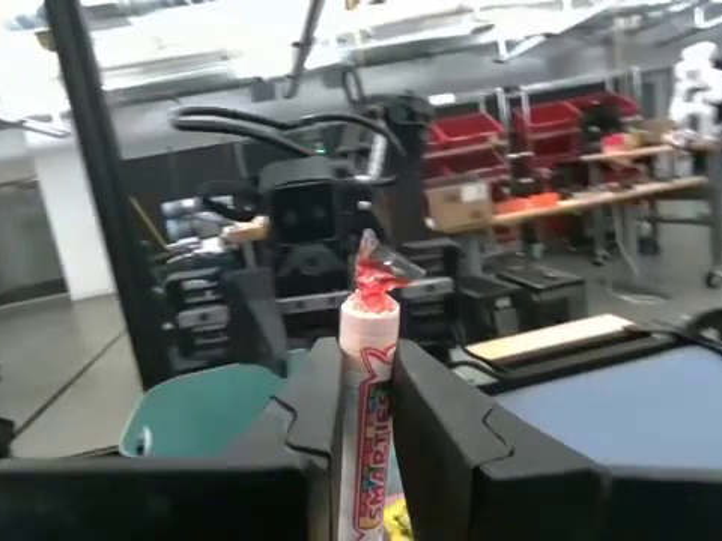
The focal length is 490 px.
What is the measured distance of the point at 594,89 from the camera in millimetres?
4690

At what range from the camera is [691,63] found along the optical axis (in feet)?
10.27

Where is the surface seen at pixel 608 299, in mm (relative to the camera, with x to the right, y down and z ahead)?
(1643, 196, 3363)

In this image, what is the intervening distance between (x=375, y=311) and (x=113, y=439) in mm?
2860

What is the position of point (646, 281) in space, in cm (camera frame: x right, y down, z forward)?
(199.0, 7.9, 354.7)

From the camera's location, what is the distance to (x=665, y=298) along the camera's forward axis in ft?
10.57

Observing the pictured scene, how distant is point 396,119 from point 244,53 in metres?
4.33

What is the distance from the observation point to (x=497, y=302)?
7.606 feet

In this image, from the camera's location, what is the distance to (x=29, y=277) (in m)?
4.70

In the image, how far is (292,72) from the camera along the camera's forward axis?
453.1 cm

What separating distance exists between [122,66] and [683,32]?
501.6 centimetres

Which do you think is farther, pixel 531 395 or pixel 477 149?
pixel 477 149

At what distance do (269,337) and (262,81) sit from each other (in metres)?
4.74

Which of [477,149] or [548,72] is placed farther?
[548,72]

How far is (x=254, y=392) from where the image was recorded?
1.957ft

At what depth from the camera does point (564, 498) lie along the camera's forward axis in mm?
43

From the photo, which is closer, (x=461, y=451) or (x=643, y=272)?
(x=461, y=451)

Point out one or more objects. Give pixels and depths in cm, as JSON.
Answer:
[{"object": "thin pink-and-white candy stick", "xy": [369, 361], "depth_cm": 9.6}]
